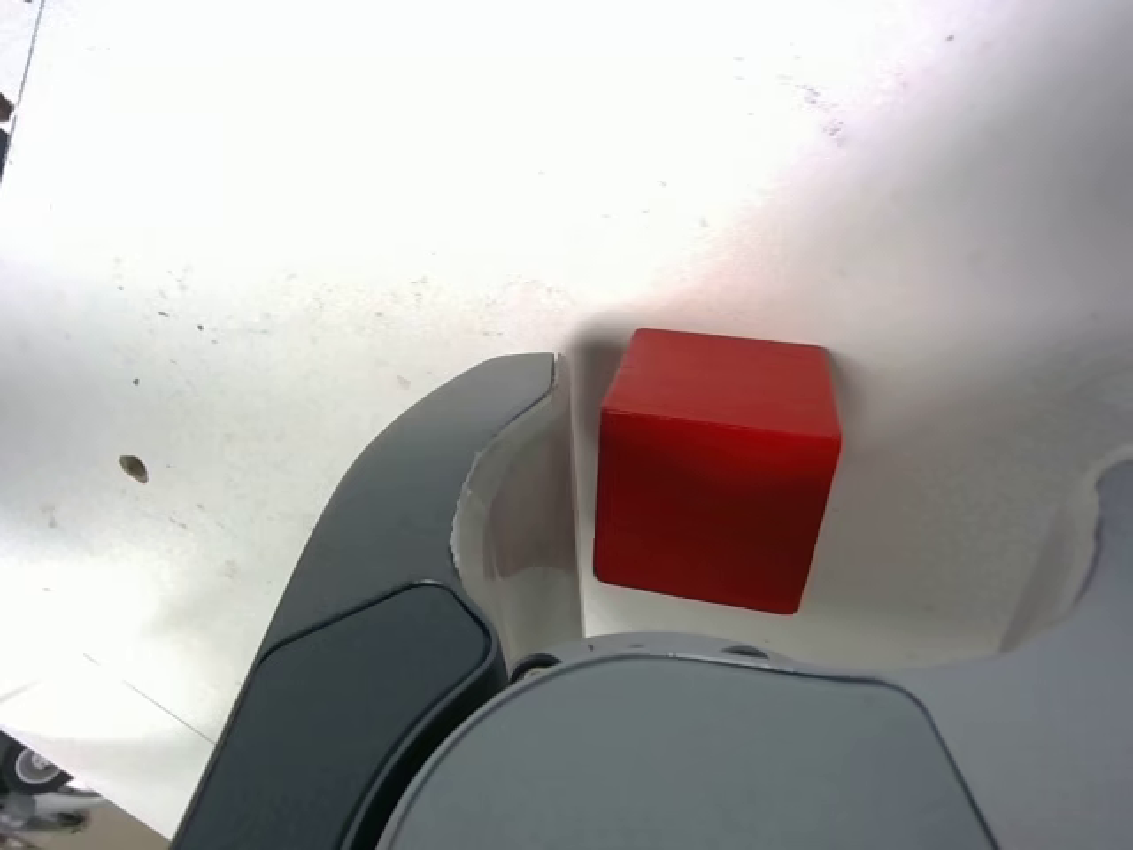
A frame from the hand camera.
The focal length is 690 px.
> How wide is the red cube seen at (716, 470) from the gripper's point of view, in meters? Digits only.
0.04
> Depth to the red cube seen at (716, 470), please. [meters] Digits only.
0.12
